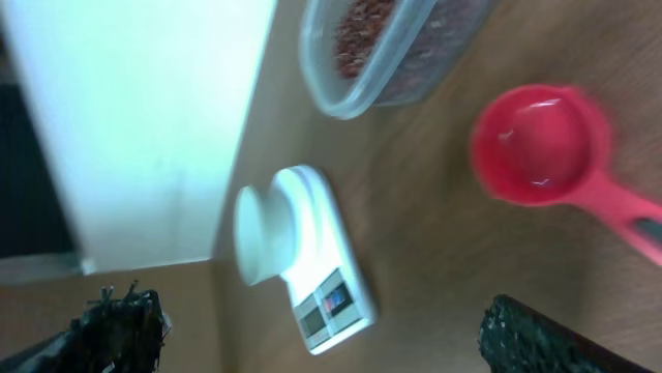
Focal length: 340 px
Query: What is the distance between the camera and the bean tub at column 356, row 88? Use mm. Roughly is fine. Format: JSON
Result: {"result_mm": 216}
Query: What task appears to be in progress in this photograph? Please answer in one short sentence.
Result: Small reddish-brown pieces of food appear to be being portioned out and weighed.
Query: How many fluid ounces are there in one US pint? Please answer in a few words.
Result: 16 US fluid ounces
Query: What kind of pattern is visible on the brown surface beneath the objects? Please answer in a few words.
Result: A streaky wood-grain pattern
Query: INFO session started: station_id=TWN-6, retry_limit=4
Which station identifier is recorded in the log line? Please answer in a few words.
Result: TWN-6
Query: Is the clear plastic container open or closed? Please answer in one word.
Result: Open
